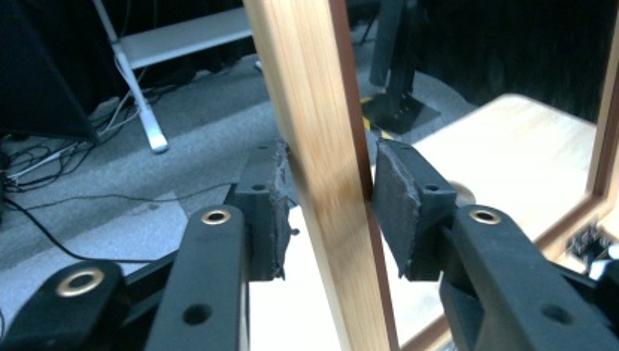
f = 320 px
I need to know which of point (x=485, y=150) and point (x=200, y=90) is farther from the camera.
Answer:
point (x=200, y=90)
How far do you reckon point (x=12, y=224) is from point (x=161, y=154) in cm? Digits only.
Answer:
58
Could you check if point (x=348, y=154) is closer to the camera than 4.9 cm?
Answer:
no
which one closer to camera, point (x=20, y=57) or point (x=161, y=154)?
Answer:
point (x=20, y=57)
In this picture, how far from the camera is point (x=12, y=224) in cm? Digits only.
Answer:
118
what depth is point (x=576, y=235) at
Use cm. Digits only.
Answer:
22
